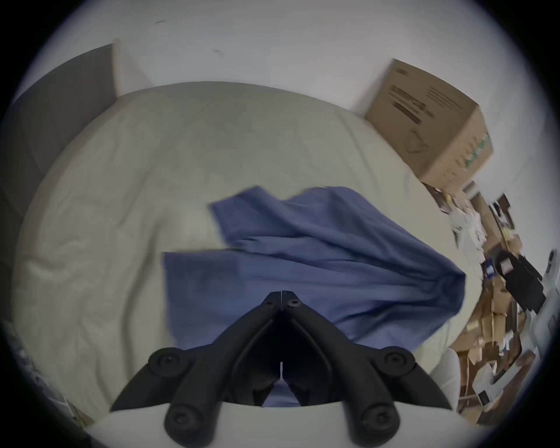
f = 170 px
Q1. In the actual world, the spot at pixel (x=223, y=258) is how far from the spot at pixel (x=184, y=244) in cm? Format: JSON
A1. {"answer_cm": 5.5}

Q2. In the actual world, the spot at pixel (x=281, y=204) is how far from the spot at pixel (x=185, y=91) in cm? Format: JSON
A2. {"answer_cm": 65.1}

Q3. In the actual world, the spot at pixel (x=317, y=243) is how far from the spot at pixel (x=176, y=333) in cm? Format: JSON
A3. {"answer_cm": 20.7}

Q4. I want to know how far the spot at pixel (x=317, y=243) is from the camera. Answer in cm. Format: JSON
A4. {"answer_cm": 22.2}

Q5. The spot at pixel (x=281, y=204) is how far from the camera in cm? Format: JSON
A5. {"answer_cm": 23.6}

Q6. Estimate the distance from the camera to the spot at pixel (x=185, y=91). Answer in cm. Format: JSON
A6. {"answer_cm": 43.9}

